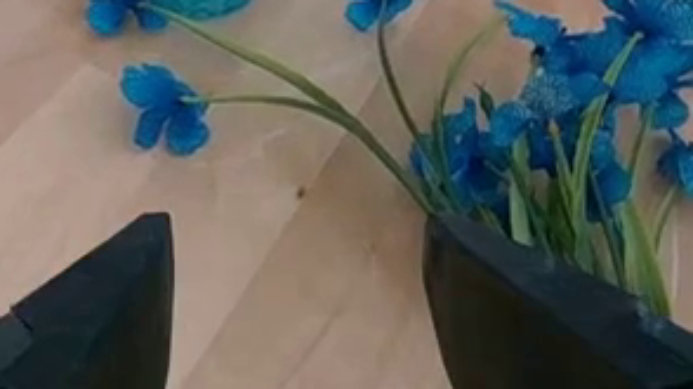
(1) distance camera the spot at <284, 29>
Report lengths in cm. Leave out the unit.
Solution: 30.7
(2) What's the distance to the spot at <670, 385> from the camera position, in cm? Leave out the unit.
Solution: 6.6
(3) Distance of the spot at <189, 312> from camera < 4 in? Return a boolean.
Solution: False
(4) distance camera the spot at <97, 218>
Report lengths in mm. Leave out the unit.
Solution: 240
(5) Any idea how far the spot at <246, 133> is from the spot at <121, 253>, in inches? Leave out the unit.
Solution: 7.4
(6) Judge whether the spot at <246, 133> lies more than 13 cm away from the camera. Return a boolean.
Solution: True
